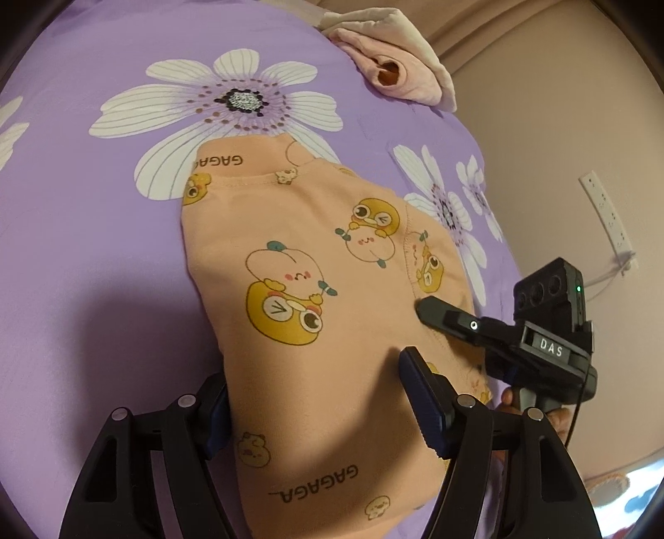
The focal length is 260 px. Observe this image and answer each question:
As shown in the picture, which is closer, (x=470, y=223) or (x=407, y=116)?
(x=407, y=116)

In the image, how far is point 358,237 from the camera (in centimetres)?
15.8

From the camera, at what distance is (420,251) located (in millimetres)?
180

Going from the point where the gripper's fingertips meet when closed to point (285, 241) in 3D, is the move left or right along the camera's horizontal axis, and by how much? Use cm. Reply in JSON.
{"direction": "left", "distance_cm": 2.2}

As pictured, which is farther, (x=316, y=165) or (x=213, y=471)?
(x=316, y=165)

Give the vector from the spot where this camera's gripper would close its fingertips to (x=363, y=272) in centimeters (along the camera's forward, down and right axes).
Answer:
(1.4, -4.2, 1.8)

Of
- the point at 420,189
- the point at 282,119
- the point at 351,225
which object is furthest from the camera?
the point at 420,189

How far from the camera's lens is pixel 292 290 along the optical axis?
10.8 cm

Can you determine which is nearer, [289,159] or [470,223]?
[289,159]

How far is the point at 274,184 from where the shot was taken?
0.429 feet

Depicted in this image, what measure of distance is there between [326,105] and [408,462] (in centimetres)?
33.3

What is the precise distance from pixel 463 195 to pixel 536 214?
0.63 metres

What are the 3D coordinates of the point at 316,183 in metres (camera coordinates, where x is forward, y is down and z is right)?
(0.142, -0.060, -0.009)

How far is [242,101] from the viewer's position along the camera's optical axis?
0.18 meters

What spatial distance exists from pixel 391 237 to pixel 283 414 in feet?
0.43

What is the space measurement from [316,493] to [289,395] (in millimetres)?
43

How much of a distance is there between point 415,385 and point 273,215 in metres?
0.10

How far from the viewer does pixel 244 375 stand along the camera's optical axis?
0.09m

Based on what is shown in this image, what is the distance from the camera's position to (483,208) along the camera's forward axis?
518mm

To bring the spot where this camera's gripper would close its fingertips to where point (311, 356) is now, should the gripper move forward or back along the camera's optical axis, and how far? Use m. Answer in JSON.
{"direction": "back", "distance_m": 0.034}

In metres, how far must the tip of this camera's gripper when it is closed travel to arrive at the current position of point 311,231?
0.07

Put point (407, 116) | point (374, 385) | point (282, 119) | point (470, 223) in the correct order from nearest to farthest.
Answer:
point (374, 385), point (282, 119), point (407, 116), point (470, 223)

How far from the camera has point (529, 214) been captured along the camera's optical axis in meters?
0.77

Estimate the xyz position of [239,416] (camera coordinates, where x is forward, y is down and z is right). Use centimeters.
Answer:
(7.9, 4.7, -3.3)

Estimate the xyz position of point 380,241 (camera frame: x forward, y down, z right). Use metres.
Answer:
(0.168, -0.030, 0.033)

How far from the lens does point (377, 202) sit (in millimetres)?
161

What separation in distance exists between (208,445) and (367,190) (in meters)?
0.16
